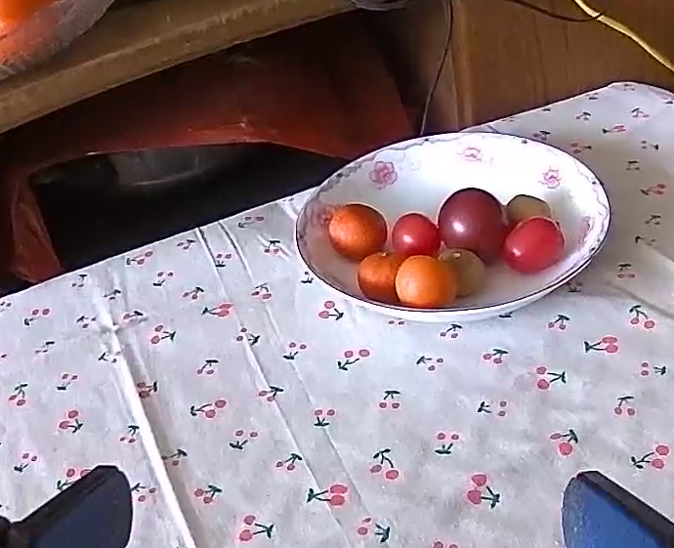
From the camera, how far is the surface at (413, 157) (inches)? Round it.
Its depth is about 18 inches.
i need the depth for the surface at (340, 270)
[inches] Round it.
Close to 16 inches.
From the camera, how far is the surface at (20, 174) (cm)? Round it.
About 51 centimeters.
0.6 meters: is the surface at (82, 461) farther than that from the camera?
No
